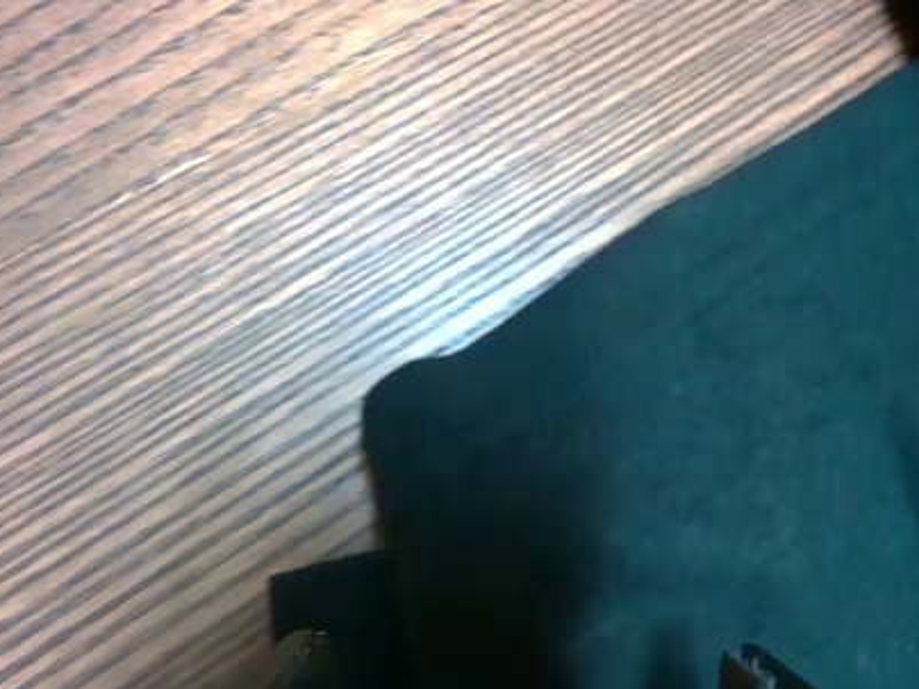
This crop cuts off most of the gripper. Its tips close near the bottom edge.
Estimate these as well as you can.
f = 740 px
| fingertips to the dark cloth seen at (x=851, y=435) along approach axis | 5.7 cm |
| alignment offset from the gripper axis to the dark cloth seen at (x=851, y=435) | Right: 6.3 cm, then up: 0.5 cm |
